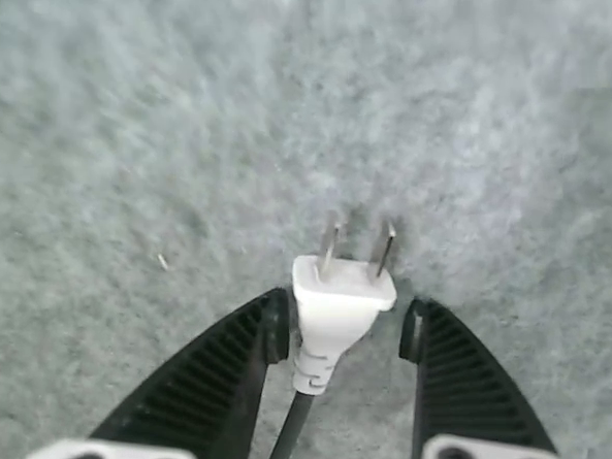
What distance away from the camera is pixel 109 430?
0.079 meters

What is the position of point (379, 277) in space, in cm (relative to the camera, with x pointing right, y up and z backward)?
(1.8, -1.2, -11.6)

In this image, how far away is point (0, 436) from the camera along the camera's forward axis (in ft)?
0.528

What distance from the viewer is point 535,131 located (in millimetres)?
101

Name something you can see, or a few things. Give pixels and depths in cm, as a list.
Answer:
- white two-prong plug (341, 290): 10.9 cm

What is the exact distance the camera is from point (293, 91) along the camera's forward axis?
0.101 meters

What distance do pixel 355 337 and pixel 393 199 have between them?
3.6cm

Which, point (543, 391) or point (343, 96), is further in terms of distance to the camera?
point (543, 391)

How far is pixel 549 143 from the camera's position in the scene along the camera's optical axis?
102mm

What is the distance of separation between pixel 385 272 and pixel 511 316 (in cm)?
3.7

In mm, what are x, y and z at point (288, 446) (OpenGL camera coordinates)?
(-5, -66, -142)

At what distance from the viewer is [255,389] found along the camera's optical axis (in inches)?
4.12

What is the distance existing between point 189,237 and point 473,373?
7.4cm

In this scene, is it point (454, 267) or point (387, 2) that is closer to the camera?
point (387, 2)

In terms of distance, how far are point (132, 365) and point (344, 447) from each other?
71 millimetres

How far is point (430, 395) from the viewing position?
9.0cm

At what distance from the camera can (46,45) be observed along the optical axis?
4.00 inches

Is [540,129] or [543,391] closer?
[540,129]
